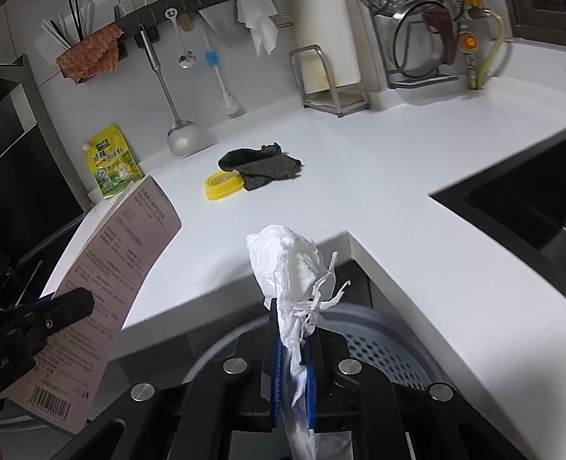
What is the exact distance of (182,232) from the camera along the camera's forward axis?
1.224 feet

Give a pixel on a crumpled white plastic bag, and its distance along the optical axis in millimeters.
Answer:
(288,269), 119 millimeters

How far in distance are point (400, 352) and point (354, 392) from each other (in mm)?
207

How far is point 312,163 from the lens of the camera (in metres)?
0.423

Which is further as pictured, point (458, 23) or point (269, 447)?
point (458, 23)

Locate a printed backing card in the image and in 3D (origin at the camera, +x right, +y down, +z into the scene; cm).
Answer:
(116, 278), at (-11.5, 3.3, 17.6)

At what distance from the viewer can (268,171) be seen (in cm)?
40.5

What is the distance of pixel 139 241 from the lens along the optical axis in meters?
0.195

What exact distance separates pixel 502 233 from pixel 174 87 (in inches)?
29.78

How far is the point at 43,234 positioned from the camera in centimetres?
64.2

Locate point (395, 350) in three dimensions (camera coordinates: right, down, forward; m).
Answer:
(0.107, 0.113, 0.246)

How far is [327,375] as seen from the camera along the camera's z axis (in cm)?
7.5

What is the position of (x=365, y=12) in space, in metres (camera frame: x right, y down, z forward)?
(0.162, -0.441, 0.451)

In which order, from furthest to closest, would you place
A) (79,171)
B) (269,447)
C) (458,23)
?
1. (79,171)
2. (458,23)
3. (269,447)

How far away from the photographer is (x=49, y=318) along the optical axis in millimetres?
119

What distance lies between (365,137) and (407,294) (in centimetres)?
33.6

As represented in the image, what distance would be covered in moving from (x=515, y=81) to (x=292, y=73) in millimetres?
587

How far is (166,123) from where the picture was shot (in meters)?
0.699
